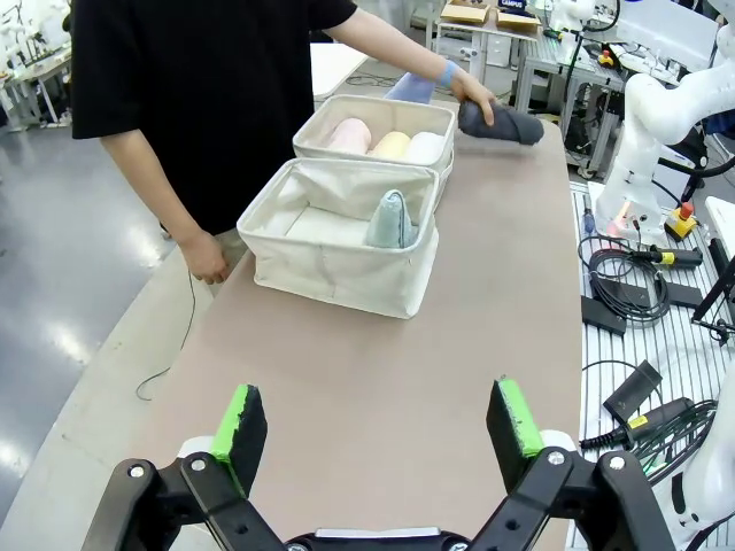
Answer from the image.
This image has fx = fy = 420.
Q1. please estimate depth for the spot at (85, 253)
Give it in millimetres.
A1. Around 2094 millimetres

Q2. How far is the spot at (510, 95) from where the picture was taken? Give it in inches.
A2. Around 122.8 inches

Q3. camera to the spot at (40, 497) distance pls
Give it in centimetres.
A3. Around 113.5 centimetres

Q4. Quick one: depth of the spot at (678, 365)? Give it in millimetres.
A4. Around 695 millimetres

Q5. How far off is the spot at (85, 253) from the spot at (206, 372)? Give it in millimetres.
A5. Around 2116 millimetres

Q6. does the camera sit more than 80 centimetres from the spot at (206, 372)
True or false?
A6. False

